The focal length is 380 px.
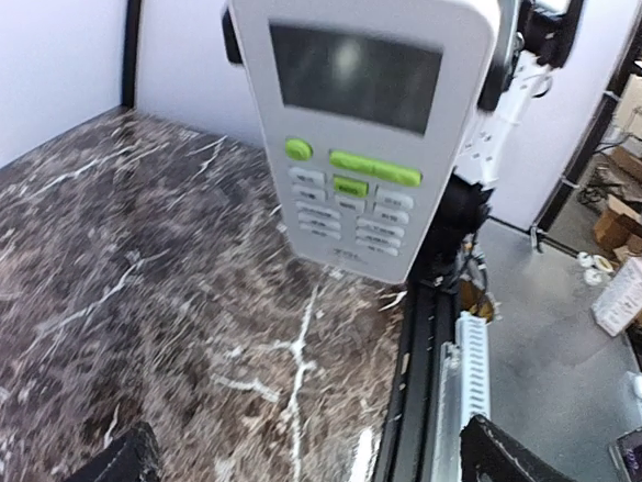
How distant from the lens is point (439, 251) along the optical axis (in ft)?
1.814

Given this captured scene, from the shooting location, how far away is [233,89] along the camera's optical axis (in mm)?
780

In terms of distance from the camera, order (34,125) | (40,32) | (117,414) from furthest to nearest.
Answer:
(34,125) → (40,32) → (117,414)

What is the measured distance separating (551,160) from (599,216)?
3665 millimetres

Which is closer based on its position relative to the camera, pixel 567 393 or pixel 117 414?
pixel 117 414

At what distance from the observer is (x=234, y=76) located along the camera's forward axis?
762 millimetres

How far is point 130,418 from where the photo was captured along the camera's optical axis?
11.07 inches

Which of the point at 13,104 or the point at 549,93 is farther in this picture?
the point at 549,93

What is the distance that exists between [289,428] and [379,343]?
0.156 metres

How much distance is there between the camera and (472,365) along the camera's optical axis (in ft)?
1.410

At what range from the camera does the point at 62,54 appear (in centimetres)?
56.4

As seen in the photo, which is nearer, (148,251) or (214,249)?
(148,251)

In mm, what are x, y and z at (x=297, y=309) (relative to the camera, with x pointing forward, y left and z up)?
(439, 27, -80)

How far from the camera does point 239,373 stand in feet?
1.157

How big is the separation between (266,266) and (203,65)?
0.549 metres

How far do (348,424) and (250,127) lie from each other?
2.233 feet

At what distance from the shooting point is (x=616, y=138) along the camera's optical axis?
567mm

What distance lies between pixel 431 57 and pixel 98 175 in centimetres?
61.8

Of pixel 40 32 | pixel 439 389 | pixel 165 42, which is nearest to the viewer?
pixel 439 389

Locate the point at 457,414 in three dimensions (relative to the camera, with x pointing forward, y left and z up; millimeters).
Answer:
(368, -152, -190)

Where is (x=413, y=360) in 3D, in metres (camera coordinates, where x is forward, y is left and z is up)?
(0.420, -0.109, -0.140)

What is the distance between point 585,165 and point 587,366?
0.395 meters

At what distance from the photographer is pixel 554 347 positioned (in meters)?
0.492
